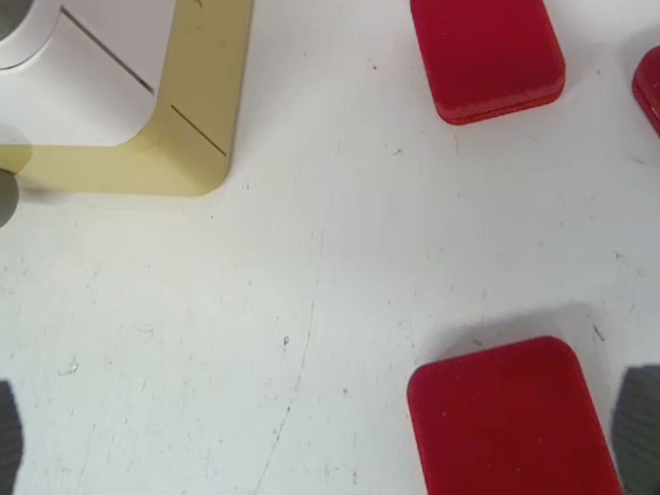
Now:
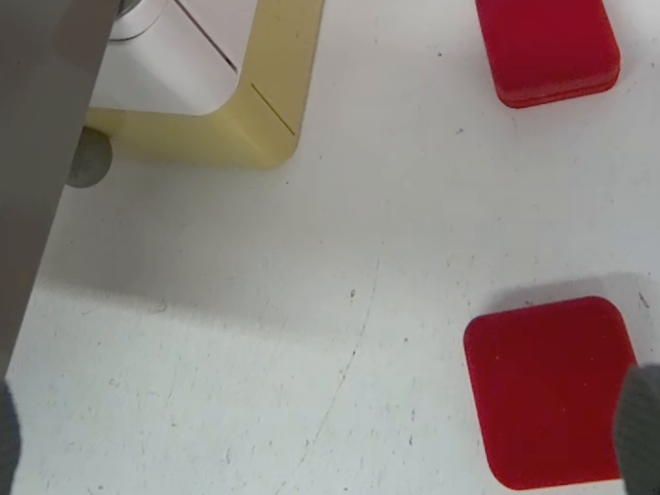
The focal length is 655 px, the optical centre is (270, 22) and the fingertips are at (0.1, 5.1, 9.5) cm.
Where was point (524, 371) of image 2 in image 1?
[473, 425]
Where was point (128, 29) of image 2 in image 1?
[15, 52]
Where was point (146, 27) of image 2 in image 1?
[36, 48]
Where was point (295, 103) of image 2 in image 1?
[225, 124]
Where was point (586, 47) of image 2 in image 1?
[529, 55]
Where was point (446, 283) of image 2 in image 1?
[388, 324]
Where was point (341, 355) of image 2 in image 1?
[275, 413]
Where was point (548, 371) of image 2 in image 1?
[499, 423]
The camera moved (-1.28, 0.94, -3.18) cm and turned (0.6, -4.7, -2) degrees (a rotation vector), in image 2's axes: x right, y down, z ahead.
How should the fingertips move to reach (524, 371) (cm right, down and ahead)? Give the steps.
Same point in image 1: (473, 425)
Lens distortion: small
With the camera's turn undone = (473, 425) rotated by (-0.6, 4.7, 2) degrees = (520, 454)
Disparity in y = 454 - 371 = 83 px
Pixels from centre = 454 - 22 = 432 px
Depth = (focal length * move down - pixels from centre * move ahead) / disparity = (655 * 0.94 - 432 * (-3.18)) / 83 = (615.7 - (-1373.76)) / 83 = 1989.46 / 83 = 24.0 cm
Right of the camera ~ 9.2 cm
Down from the camera ~ 11.9 cm
From the fingertips = (right, down, depth) - fingertips = (9.2, 11.9, 24.0) - (0.1, 5.1, 9.5) = (9.1, 6.8, 14.5) cm
Between the fingers? no
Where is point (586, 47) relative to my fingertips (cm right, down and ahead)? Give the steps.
Same point in image 1: (529, 55)
Lens distortion: small
With the camera's turn undone = (529, 55) rotated by (-0.6, 4.7, 2) degrees = (592, 74)
Disparity in y = 74 - 47 = 27 px
Pixels from centre = 74 - 22 = 52 px
Depth = (focal length * move down - pixels from centre * move ahead) / disparity = (655 * 0.94 - 52 * (-3.18)) / 27 = (615.7 - (-165.36)) / 27 = 781.06 / 27 = 28.9 cm
Right of the camera = (x - centre x) * depth / focal length = (586 - 270) * 28.9 / 655 = 13.9 cm
Down from the camera = (y - centre y) * depth / focal length = (47 - 22) * 28.9 / 655 = 1.1 cm
From the fingertips = (right, down, depth) - fingertips = (13.9, 1.1, 28.9) - (0.1, 5.1, 9.5) = (13.8, -4.0, 19.4) cm
Between the fingers? no
